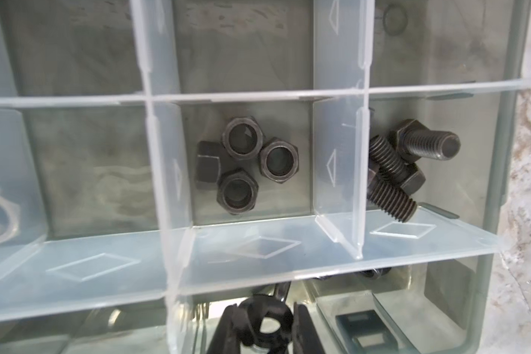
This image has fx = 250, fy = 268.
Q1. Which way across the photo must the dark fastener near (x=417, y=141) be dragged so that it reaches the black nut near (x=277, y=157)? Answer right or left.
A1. left

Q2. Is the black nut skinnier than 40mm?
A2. yes

